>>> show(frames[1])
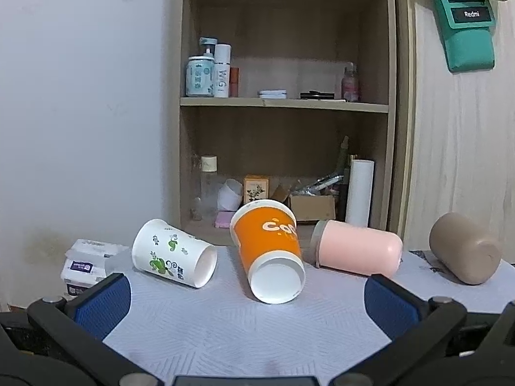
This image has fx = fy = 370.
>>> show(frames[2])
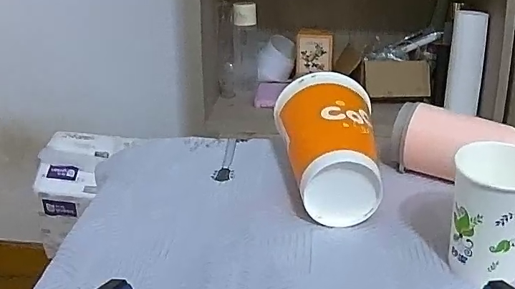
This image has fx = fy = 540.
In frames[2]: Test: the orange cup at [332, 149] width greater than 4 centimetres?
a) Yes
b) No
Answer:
a
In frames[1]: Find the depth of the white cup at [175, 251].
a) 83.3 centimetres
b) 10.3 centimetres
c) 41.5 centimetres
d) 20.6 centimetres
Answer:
c
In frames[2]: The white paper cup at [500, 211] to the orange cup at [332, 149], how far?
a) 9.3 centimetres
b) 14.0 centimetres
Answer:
b
